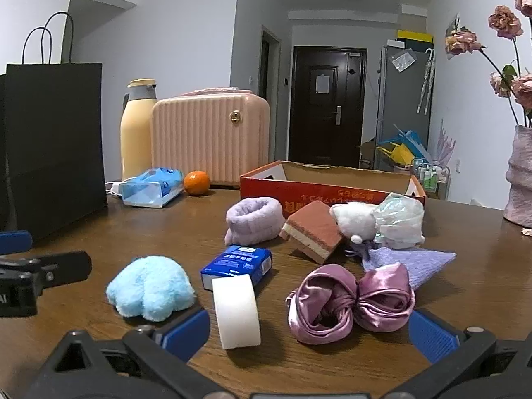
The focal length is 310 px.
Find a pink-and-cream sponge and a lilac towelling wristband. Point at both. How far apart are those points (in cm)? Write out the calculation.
Pink-and-cream sponge: pixel (314, 231), depth ≈ 39.2 cm
Lilac towelling wristband: pixel (252, 221), depth ≈ 41.4 cm
Difference across the image ≈ 8.5 cm
Depth difference = 41.4 − 39.2 = 2.2 cm
Straight-line distance = √(difference across the image² + depth difference²) = √(8.5² + 2.2²) = 8.8 cm
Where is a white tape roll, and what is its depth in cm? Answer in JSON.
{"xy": [236, 311], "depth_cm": 21.9}
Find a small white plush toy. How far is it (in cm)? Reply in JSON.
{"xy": [356, 218], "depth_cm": 37.2}
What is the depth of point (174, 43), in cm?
253.9
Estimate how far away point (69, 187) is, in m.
0.465
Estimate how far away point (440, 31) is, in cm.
228.6
